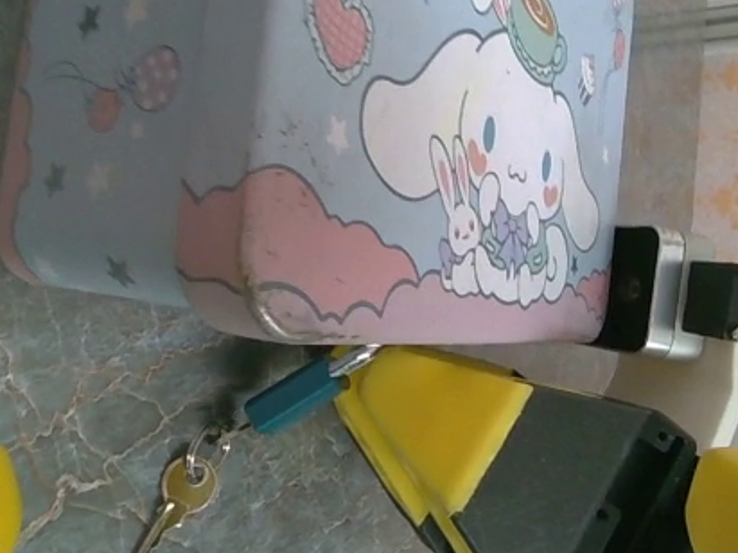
Tell me the distance from the viewpoint to the small brass key located at [173, 505].
Answer:
0.186 m
Which one's nearer, the padlock located at [298, 394] or the spot at pixel [345, 526]?
Answer:
The padlock located at [298, 394]
Let me know the depth of the spot at pixel [674, 97].
Answer:
0.628 m
In this picture, how far from the camera is the spot at pixel [15, 318]?
Answer:
0.147 m
